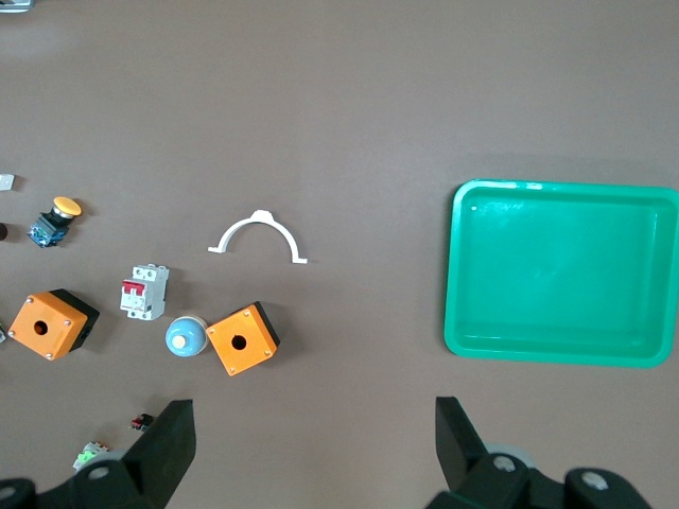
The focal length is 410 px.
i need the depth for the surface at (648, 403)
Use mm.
628
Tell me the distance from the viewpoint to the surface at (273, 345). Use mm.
606
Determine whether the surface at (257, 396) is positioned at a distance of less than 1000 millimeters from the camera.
Yes
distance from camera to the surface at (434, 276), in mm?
630
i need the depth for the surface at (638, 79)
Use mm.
592
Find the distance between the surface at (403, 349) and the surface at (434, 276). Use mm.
124
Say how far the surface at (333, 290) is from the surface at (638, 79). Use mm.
544
